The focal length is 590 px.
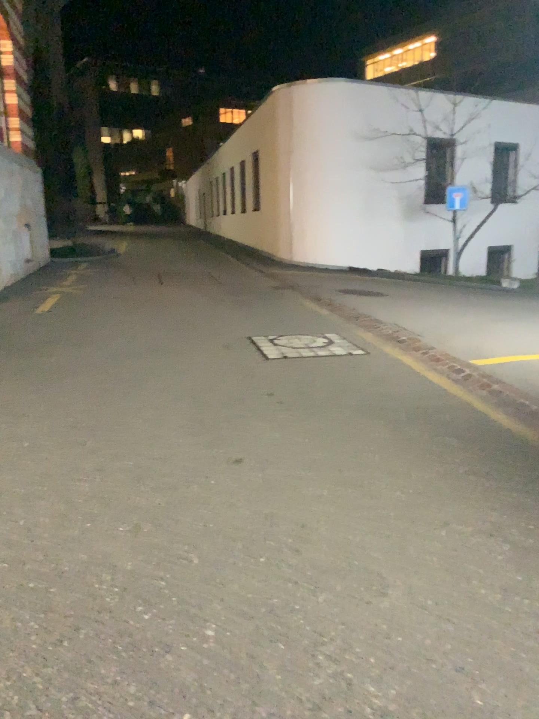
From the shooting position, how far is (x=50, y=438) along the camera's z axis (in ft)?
12.4

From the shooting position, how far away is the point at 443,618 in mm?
2188

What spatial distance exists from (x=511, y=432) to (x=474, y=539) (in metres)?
1.52

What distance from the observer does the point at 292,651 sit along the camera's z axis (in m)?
2.01

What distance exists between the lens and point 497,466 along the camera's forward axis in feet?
11.4

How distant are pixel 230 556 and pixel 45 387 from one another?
8.94 feet

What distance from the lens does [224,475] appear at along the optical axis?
10.9ft

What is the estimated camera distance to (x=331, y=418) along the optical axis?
418 centimetres

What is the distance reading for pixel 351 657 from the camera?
78.2 inches

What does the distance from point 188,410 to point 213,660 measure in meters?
2.45

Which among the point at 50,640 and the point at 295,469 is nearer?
the point at 50,640

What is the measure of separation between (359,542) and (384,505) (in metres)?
0.38

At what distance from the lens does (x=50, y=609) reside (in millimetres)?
2193

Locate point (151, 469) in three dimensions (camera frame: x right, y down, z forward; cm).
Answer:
(-66, 67, 337)

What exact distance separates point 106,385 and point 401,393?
2.35 meters

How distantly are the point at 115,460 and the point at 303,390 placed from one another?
5.79ft

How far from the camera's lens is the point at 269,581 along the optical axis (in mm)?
2383

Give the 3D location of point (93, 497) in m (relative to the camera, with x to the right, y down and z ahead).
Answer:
(-0.90, 0.74, 3.03)

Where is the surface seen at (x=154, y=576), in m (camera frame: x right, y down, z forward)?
(-0.46, 0.91, 2.40)
